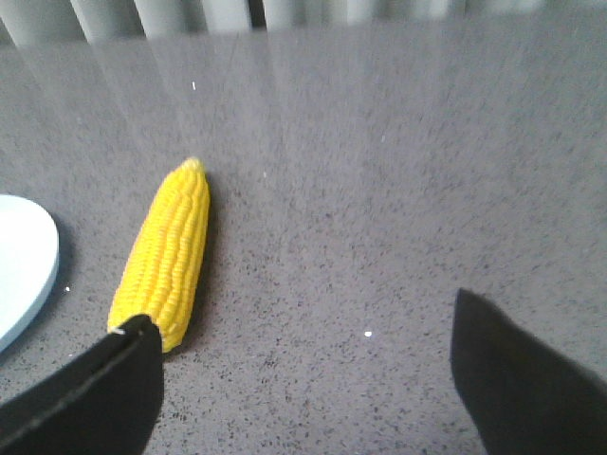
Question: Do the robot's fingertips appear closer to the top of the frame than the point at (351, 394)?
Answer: Yes

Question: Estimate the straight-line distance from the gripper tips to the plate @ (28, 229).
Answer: Approximately 358 mm

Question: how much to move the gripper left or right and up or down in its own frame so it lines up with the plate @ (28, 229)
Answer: Left by 230 mm, then down by 77 mm

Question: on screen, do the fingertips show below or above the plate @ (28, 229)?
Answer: Below

